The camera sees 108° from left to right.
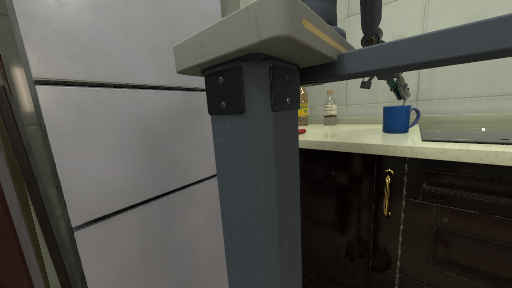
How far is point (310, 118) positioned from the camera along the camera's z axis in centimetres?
118.8

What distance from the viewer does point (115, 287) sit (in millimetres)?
534

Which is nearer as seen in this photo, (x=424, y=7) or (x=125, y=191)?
(x=125, y=191)

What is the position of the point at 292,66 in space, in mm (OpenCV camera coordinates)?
(39, -83, 200)

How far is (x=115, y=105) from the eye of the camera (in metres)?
0.51

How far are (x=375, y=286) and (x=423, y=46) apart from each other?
760 mm

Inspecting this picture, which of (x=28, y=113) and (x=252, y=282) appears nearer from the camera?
(x=252, y=282)

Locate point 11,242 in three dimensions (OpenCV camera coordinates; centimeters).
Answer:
(-24.3, 9.8, 18.5)

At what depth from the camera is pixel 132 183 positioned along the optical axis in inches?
21.65

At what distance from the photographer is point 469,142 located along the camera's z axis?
44.7cm

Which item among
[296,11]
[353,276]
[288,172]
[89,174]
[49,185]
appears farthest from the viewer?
[49,185]

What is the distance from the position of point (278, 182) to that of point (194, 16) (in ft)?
2.38

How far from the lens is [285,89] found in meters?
0.19

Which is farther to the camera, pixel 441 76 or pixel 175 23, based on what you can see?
pixel 441 76

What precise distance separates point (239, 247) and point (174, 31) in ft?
2.23

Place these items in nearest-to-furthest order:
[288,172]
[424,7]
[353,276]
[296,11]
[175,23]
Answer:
1. [296,11]
2. [288,172]
3. [175,23]
4. [353,276]
5. [424,7]

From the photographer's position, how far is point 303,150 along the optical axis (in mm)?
698

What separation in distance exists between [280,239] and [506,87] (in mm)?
1079

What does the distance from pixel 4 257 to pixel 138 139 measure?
0.41 meters

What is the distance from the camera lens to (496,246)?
0.43 m

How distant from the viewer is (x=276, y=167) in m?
0.19

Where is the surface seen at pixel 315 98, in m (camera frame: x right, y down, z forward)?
(0.370, -0.283, 1.159)

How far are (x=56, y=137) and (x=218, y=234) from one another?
25.20 inches
